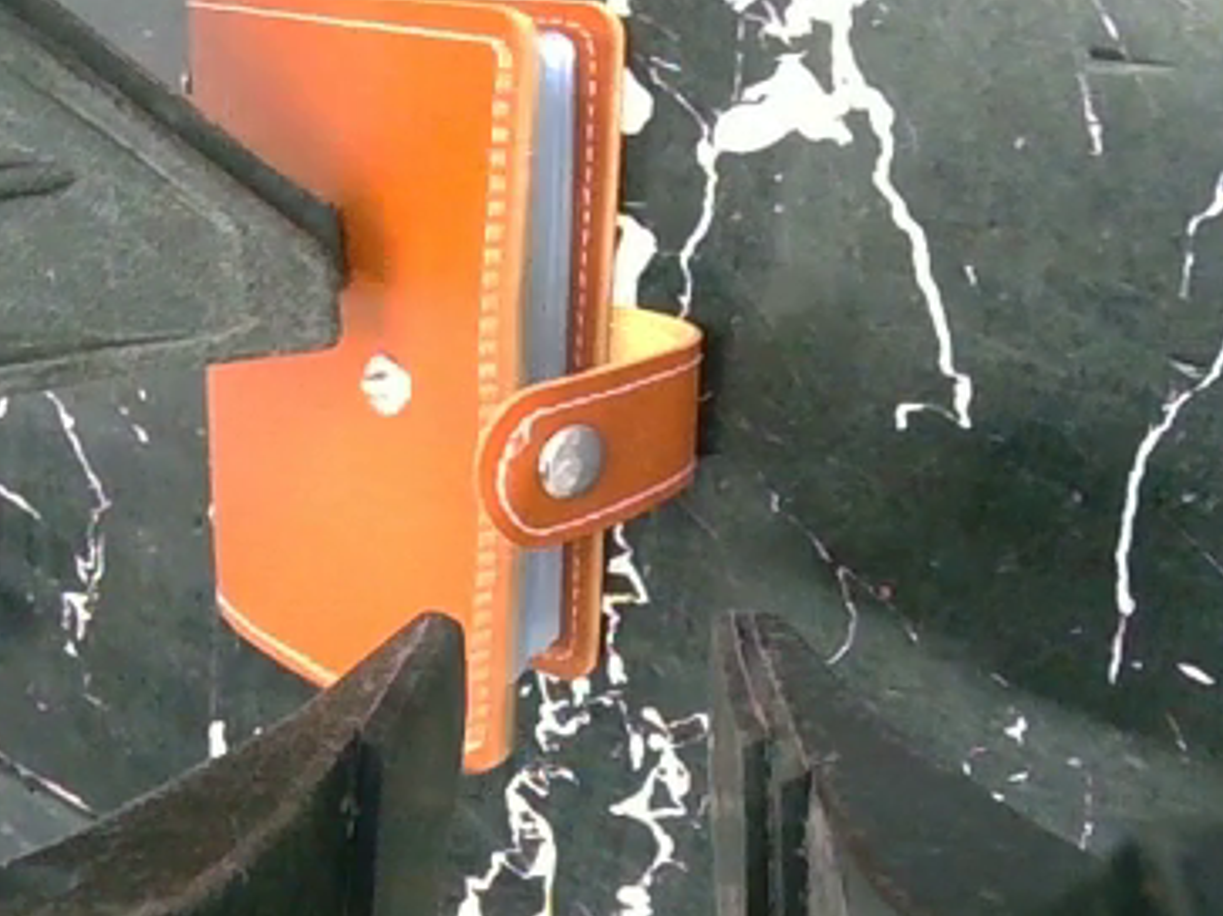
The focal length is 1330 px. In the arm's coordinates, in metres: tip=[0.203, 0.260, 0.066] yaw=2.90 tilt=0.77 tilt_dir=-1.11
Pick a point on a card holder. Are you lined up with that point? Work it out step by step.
Card holder: at (389, 469)
Spot straight below the gripper: (780, 508)
Error right in the picture ≈ -0.046 m
Error up in the picture ≈ 0.006 m
Picture right, in the arm's axes = (cos(yaw), sin(yaw)) = (cos(2.90), sin(2.90)) = (-0.971, 0.239)
Picture up, in the arm's axes = (-sin(yaw), cos(yaw)) = (-0.239, -0.971)
Move = error right × picture right + error up × picture up = -0.046 × (-0.971, 0.239) + 0.006 × (-0.239, -0.971) = (0.043, -0.017) m
Goal = tip + move = (0.203, 0.260) + (0.043, -0.017) = (0.246, 0.243) m
Distance to move = √(0.043² + (-0.017)²) = 0.046 m
Lined up (within 0.02 m)? 0.046 ≥ 0.02, so no
